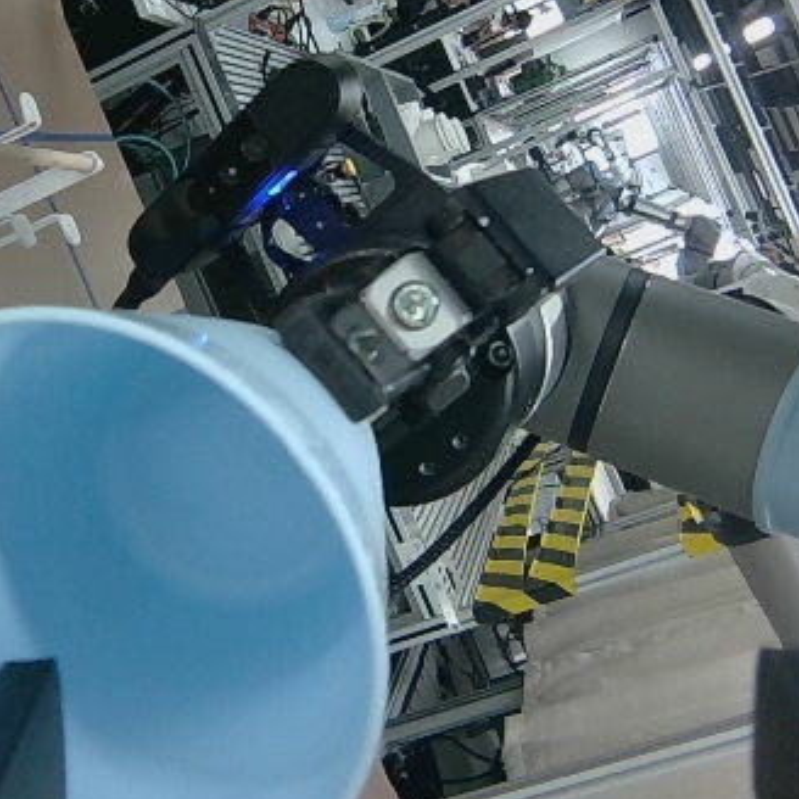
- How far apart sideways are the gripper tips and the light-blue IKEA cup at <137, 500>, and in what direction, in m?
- Close to 0.047 meters to the left.
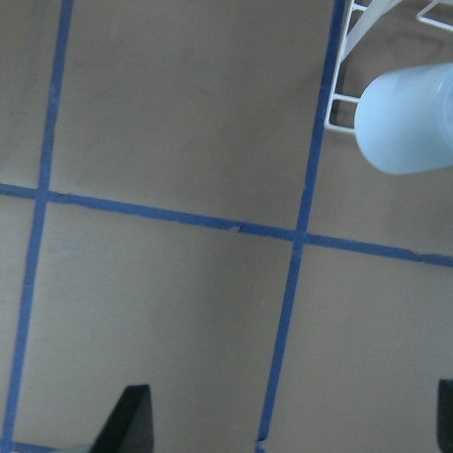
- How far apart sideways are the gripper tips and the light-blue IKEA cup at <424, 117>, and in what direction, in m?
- Close to 0.086 meters to the right.
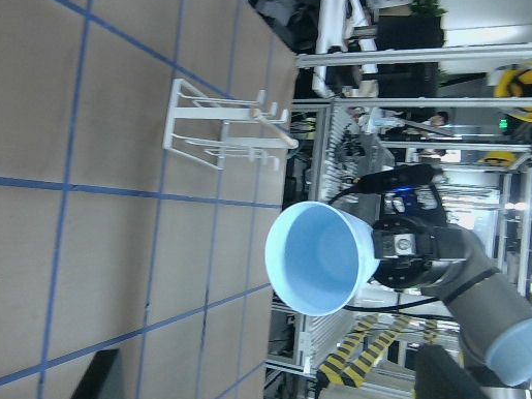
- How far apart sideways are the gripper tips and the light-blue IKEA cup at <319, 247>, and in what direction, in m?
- Close to 0.065 meters to the right.
